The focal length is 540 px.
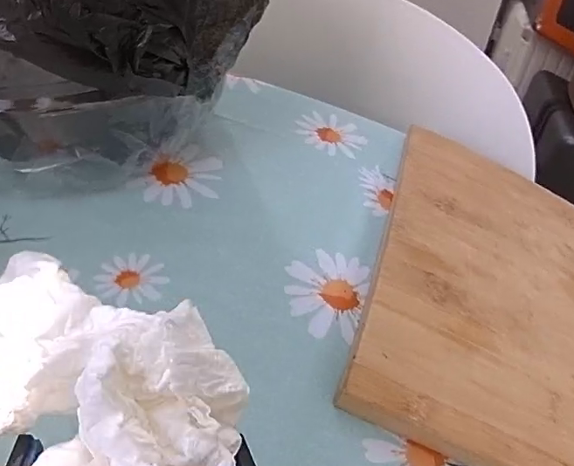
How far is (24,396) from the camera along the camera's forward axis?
0.094 meters

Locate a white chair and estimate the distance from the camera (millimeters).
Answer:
(386, 33), 490 millimeters

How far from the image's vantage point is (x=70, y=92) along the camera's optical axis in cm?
24.3

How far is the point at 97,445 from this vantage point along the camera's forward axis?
8.7 cm

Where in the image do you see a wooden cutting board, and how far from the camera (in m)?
(516, 332), 0.294 m

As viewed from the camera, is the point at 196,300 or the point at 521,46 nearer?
the point at 196,300

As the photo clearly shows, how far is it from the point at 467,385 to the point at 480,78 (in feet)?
1.006

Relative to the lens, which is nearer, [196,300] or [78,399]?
[78,399]

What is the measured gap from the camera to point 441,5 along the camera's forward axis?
46.87 inches

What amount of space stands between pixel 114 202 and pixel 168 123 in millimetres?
61

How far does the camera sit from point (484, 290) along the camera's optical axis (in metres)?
0.310

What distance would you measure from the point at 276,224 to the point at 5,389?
0.242 m

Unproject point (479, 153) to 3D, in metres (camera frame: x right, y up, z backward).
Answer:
(0.158, 0.067, -0.415)

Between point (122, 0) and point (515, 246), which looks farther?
point (515, 246)

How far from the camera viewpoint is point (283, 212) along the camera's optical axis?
1.109ft

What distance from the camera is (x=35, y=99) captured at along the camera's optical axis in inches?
9.45

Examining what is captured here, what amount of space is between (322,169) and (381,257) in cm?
9.3

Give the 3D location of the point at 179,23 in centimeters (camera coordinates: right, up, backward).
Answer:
(-4.5, 10.0, -23.9)

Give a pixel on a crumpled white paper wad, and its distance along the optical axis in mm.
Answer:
(124, 419), 89 mm

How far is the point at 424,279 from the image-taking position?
303mm
